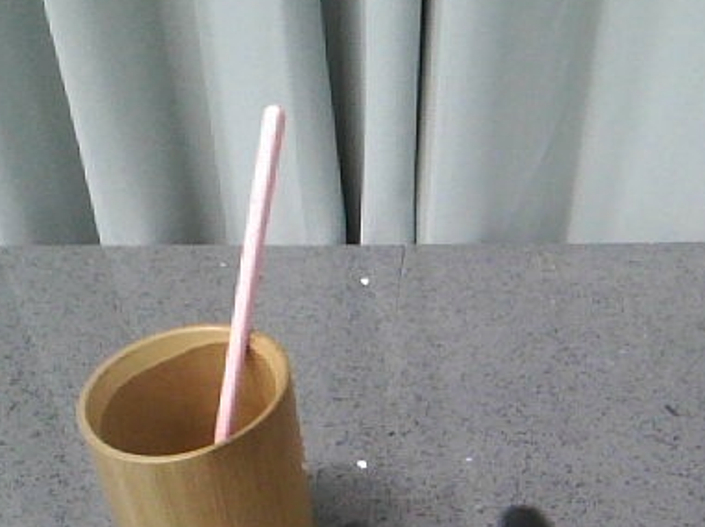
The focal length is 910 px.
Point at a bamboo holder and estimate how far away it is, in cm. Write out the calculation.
Position in the image: (211, 514)
Opposite edges: (117, 526), (302, 462)
Size in pixels = √((302 - 117)² + (526 - 462)²) = 196 px
Actual size ≈ 7.3 cm
Depth = focal length · actual size / size in pixels = 910 · 7.3 / 196 = 33.9 cm
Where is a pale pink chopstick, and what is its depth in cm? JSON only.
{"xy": [274, 117], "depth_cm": 36.5}
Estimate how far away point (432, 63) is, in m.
0.612
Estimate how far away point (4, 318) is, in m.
0.619
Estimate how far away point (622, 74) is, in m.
0.646
